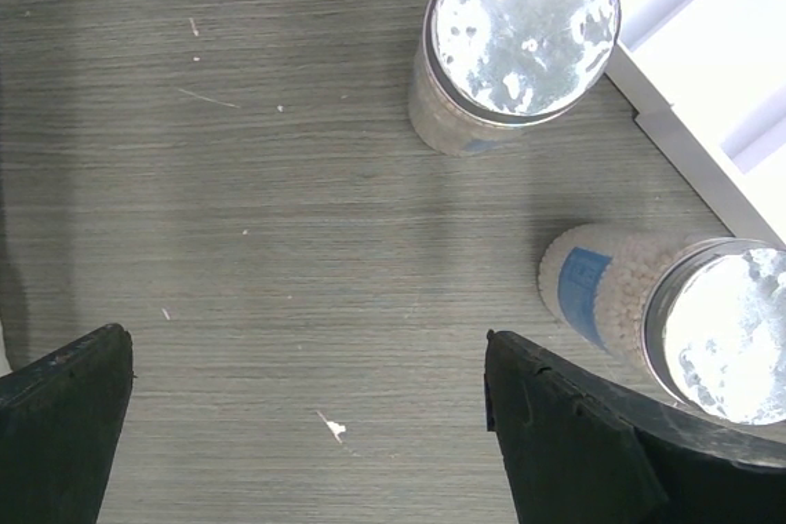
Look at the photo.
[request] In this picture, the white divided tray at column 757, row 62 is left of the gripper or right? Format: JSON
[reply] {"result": "right"}
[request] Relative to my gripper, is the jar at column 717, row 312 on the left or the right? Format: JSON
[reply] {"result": "right"}
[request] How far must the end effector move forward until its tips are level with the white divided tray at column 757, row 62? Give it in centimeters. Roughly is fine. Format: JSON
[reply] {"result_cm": 19}
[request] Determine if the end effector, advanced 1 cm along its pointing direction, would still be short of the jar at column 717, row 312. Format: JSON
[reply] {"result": true}
